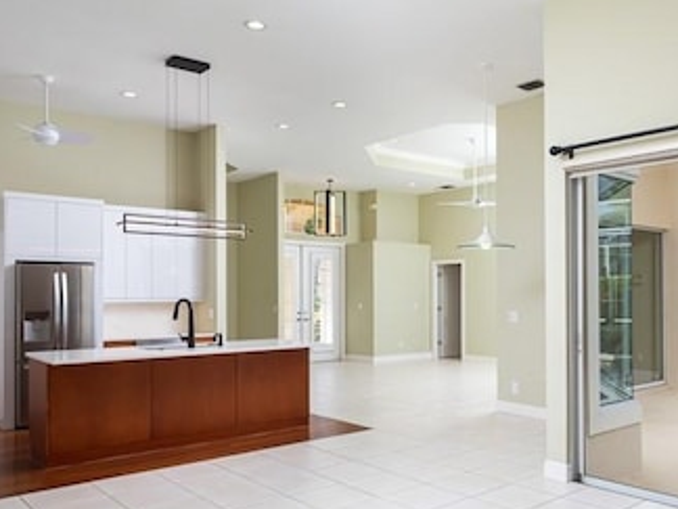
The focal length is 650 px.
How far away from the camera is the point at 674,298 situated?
454cm

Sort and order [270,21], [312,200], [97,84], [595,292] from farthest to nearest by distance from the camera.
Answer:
[312,200] > [97,84] > [270,21] > [595,292]

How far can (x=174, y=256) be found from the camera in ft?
27.2

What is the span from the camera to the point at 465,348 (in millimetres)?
12930

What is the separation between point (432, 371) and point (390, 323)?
1891 mm

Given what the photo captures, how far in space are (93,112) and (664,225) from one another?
6.46 metres

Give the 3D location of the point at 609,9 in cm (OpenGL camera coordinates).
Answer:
(183, 164, -428)

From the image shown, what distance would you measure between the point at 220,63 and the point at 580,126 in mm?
3475

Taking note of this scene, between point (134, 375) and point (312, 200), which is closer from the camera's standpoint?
point (134, 375)

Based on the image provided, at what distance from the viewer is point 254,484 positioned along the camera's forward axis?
4685 millimetres

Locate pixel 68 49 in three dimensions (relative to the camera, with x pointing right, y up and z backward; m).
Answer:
(-2.24, 1.72, -6.19)

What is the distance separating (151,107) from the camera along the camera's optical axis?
7.88 metres

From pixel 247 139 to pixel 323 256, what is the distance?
4.33 m

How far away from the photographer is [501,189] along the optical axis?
23.8 ft

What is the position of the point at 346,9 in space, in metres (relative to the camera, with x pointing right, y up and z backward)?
(0.09, 1.80, -5.05)

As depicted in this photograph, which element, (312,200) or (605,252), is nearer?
(605,252)

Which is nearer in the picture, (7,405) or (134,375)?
(134,375)

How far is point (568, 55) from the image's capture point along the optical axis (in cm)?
454

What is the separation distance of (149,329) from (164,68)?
338 cm

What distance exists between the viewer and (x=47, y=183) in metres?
7.89

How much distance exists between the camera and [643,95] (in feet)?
13.2

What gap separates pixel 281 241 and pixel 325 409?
4.23 meters

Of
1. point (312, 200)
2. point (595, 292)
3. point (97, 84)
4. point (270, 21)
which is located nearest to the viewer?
point (595, 292)
